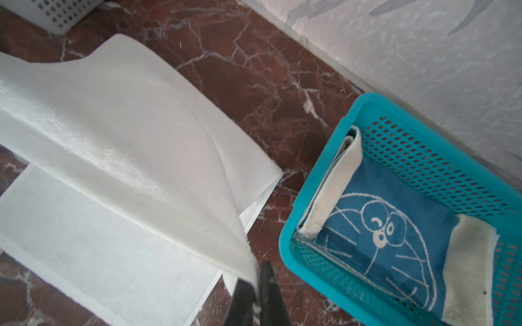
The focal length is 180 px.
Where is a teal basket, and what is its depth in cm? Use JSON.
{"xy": [401, 143], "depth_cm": 30.0}
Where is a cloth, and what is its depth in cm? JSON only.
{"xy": [419, 250], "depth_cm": 32.4}
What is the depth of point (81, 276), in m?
0.291
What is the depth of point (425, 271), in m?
0.316
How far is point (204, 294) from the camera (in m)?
0.303
